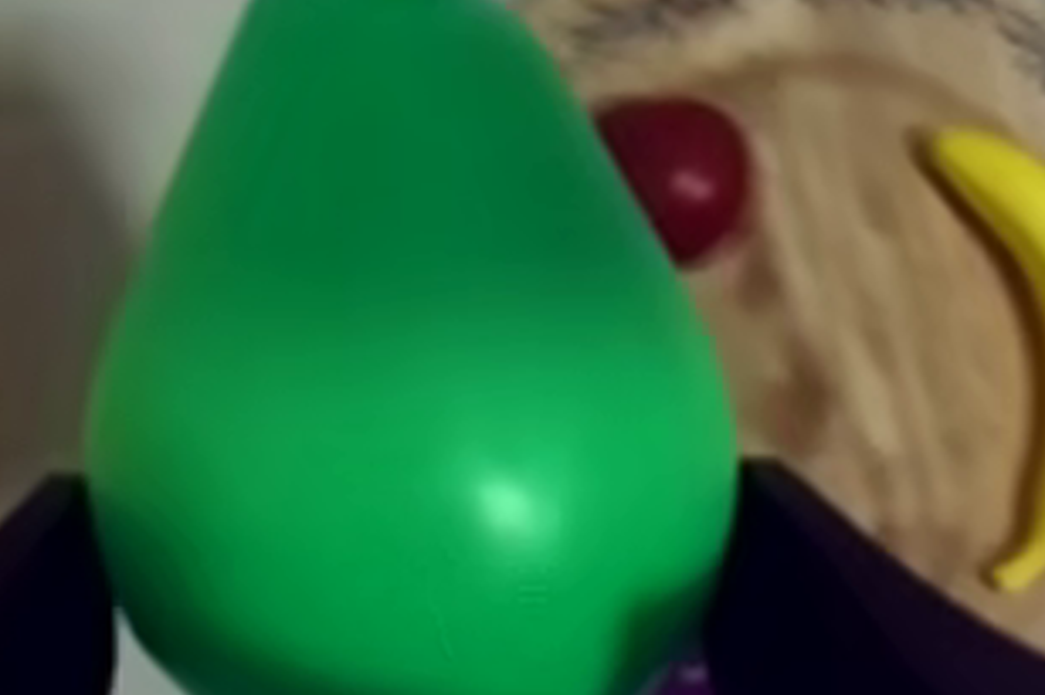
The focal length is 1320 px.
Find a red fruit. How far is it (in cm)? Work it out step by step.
Position in the image: (670, 137)
Opposite edges: (650, 98), (729, 236)
Size in pixels = √((729 − 650)² + (236 − 98)²) = 159 px
True size ≈ 4.6 cm
Distance from the camera = focal length × true size ÷ size in pixels = 1320 × 4.6 ÷ 159 = 38.2 cm
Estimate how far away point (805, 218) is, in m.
0.42
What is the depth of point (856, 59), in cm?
41.8
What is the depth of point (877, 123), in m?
0.42
